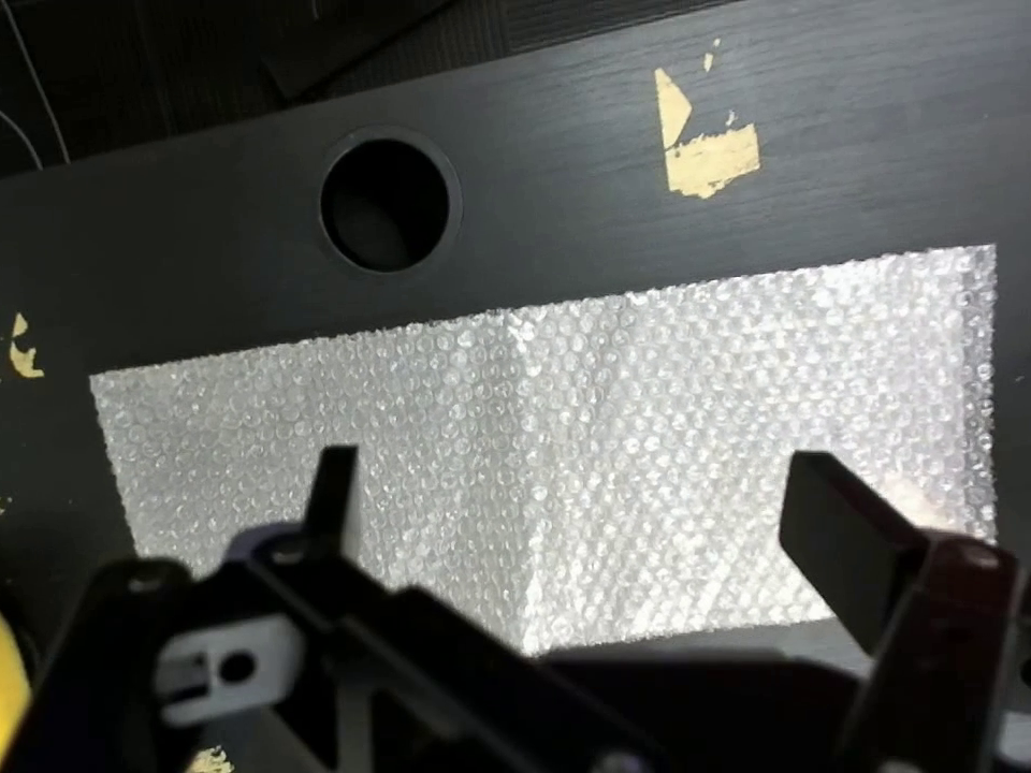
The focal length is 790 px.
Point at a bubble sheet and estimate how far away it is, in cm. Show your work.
Position in the image: (579, 431)
Endpoints: (135, 538), (990, 417)
Apparent size = √((990 − 135)² + (538 − 417)²) = 864 px
Real size ≈ 51.8 cm
Depth = focal length × real size ÷ apparent size = 790 × 51.8 ÷ 864 = 47.4 cm
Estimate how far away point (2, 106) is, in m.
1.258
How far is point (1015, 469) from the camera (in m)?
0.461
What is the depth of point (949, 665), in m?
0.086
